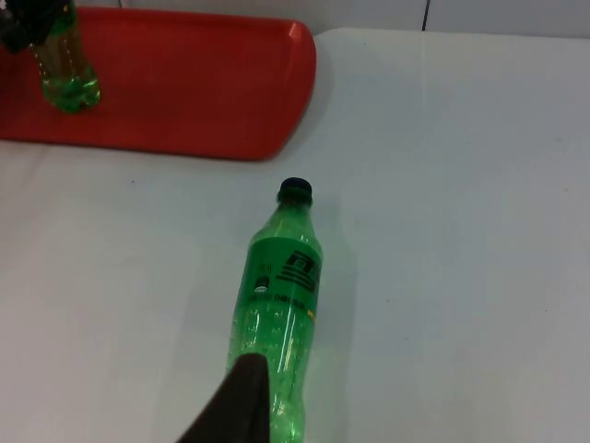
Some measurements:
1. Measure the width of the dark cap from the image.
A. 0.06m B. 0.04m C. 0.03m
C. 0.03m
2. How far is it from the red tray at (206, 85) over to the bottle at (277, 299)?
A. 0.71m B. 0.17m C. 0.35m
C. 0.35m
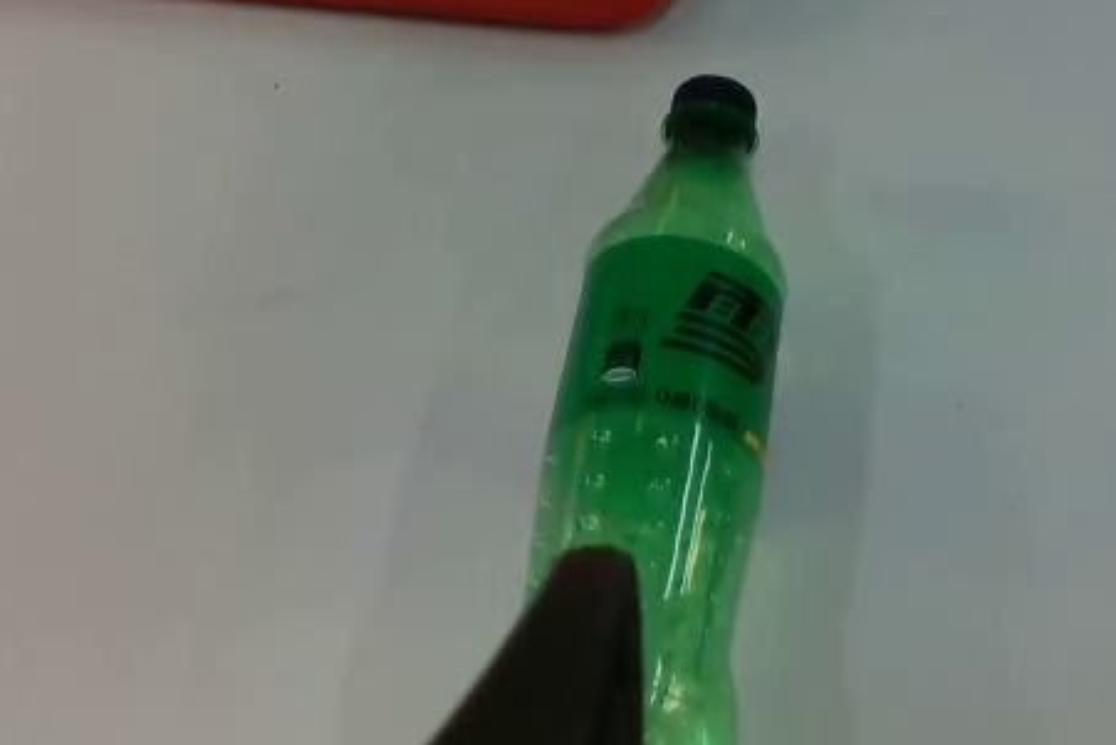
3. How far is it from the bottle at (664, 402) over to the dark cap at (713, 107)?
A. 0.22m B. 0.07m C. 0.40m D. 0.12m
D. 0.12m
